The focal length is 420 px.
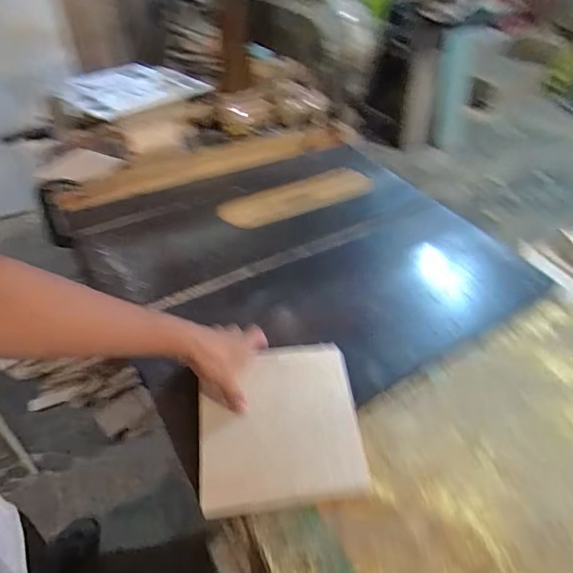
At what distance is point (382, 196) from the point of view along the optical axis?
3.282ft

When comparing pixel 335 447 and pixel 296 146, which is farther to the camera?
pixel 296 146

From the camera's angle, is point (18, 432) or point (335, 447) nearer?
point (335, 447)

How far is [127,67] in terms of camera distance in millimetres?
1072

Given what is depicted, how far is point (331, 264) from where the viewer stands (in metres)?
0.812

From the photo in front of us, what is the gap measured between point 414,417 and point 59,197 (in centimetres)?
79.1

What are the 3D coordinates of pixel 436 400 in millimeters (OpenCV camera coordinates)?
(219, 167, 619)

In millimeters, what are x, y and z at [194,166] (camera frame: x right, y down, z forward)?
(-228, -297, 1049)

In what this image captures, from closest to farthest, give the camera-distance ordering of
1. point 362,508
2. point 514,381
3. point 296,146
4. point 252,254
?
point 362,508, point 514,381, point 252,254, point 296,146

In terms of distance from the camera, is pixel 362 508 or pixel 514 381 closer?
pixel 362 508

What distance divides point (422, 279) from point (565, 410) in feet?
0.999

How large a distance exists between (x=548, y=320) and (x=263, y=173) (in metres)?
0.703

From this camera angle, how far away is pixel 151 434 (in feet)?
4.781

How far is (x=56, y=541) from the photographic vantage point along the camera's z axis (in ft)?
4.005

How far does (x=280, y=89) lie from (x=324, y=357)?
2.965 ft

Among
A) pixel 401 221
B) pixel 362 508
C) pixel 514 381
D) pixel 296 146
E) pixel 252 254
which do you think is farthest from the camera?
pixel 296 146

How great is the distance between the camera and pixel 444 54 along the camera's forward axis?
2430 mm

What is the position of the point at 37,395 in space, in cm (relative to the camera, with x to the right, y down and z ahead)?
(-88.9, 38.9, 151.2)

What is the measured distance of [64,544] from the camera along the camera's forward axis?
1210mm

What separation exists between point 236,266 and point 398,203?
0.436m

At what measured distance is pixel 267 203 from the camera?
94.6 centimetres

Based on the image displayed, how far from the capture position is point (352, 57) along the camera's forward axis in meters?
1.328

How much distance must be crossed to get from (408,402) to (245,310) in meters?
0.302
